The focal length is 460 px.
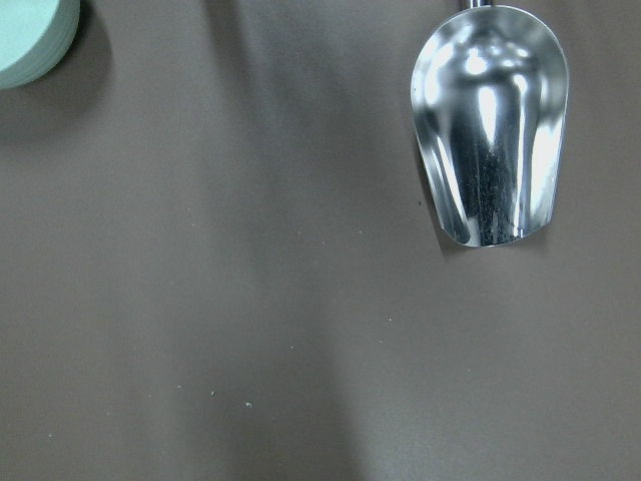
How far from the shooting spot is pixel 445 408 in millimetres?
308

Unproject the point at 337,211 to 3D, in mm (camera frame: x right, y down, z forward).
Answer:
(11, -19, 326)

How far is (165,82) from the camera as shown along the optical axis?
34.5 cm

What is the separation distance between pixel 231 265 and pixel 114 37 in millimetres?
197

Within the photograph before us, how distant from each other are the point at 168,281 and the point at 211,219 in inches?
2.11

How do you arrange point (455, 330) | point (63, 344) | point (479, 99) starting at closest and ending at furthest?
point (479, 99) < point (455, 330) < point (63, 344)

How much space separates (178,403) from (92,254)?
0.125 m

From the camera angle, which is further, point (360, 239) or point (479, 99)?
point (360, 239)

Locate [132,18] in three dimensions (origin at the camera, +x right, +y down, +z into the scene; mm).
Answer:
(-144, -168, 352)

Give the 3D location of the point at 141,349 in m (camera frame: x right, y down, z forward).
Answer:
(-0.128, 0.079, 0.331)

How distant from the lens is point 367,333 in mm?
317

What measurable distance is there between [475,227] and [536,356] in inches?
3.71

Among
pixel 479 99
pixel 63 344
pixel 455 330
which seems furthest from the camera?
pixel 63 344

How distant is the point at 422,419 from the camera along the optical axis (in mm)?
309

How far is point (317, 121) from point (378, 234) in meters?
0.092

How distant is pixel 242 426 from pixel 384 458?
0.322 feet

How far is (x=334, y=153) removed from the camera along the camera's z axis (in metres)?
0.329

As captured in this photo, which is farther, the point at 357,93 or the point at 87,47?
the point at 87,47

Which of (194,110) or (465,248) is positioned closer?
(465,248)

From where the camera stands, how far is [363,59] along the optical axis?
333 millimetres

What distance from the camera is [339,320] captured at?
319 mm

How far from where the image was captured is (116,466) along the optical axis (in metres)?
0.325

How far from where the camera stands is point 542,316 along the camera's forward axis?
30.7 centimetres
